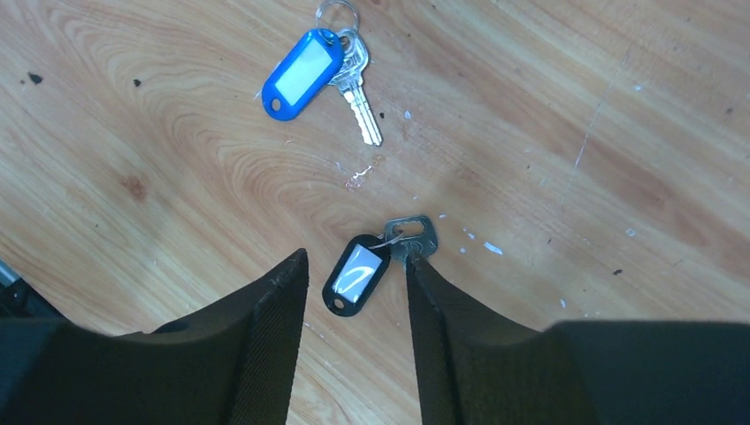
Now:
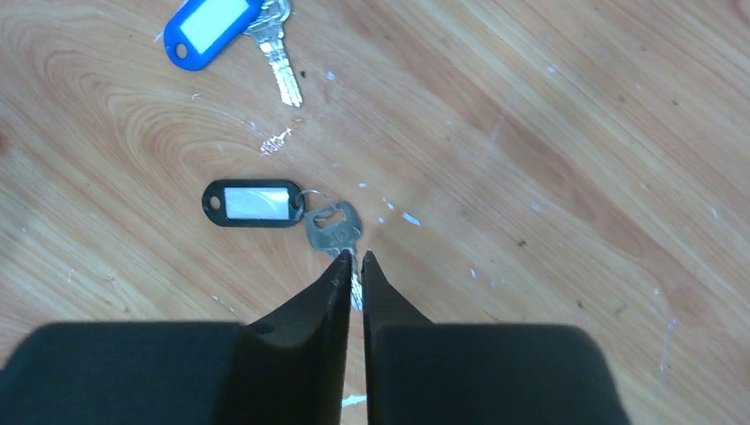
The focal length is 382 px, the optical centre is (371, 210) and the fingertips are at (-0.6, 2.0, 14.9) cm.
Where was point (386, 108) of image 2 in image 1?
[463, 141]
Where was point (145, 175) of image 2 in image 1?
[247, 214]
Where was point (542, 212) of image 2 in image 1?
[639, 238]
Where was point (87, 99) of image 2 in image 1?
[202, 152]
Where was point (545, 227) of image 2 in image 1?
[644, 254]
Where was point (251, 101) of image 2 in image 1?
[336, 143]
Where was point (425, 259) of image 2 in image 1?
[511, 289]
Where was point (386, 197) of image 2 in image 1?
[467, 227]
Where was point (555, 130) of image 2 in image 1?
[649, 150]
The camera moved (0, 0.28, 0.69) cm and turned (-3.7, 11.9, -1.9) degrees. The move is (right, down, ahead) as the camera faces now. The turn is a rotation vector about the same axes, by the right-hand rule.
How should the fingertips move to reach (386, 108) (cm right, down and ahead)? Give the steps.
Match in image 1: (463, 141)
Lens distortion: small
Without the rotation = (463, 141) rotated by (3.7, -11.9, 1.9) degrees = (385, 119)
Shift in y = 119 - 108 = 11 px
Pixels from centre = 119 - 210 = -91 px
Depth = (focal length * move down - pixels from centre * move ahead) / shift = (382 * 0.28 - (-91) * 0.69) / 11 = (106.96 - (-62.79)) / 11 = 169.75 / 11 = 15.4 cm
Right of the camera = (x - centre x) * depth / focal length = (386 - 371) * 15.4 / 382 = 0.6 cm
Down from the camera = (y - centre y) * depth / focal length = (108 - 210) * 15.4 / 382 = -4.1 cm
Offset = (right, down, depth) - fingertips = (0.6, -4.1, 15.4) - (-0.6, 2.0, 14.9) = (1.2, -6.1, 0.5) cm
If I closed now, would that point be between the fingertips? no
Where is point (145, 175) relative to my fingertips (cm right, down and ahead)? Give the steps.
Match in image 1: (247, 214)
Lens distortion: small
Without the rotation = (247, 214) rotated by (3.7, -11.9, 1.9) degrees = (151, 182)
Shift in y = 182 - 175 = 7 px, too small to triangulate
Depth by eye ~ 17.5 cm
Right of the camera = (x - centre x) * depth / focal length = (145 - 371) * 17.5 / 382 = -10.4 cm
Down from the camera = (y - centre y) * depth / focal length = (175 - 210) * 17.5 / 382 = -1.6 cm
Offset = (right, down, depth) - fingertips = (-10.4, -1.6, 17.5) - (-0.6, 2.0, 14.9) = (-9.8, -3.6, 2.6) cm
If I closed now, would that point be between the fingertips? no
